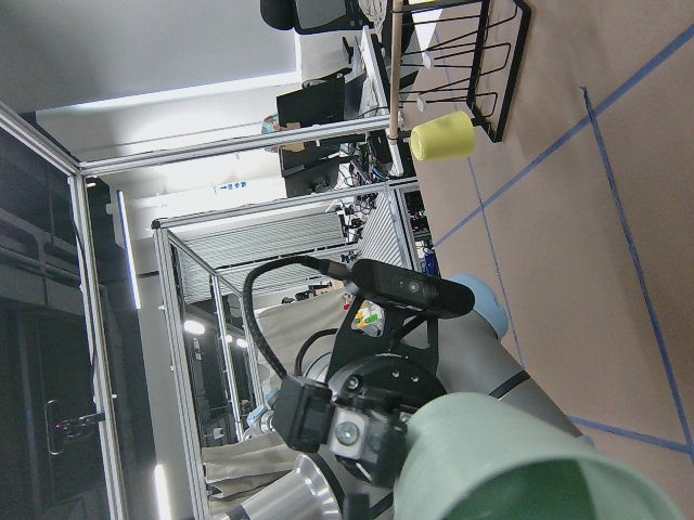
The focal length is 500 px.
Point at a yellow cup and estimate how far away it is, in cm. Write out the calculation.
Location: (445, 138)
Opposite edges: (410, 138), (473, 133)
Apparent span = sqrt((473 - 410)**2 + (138 - 133)**2) = 63 px
Real span ~ 9.9 cm
Depth = focal length * real span / apparent span = 500 * 9.9 / 63 = 78.6 cm
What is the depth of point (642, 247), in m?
0.57
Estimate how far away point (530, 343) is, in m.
0.91
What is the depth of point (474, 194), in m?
1.03
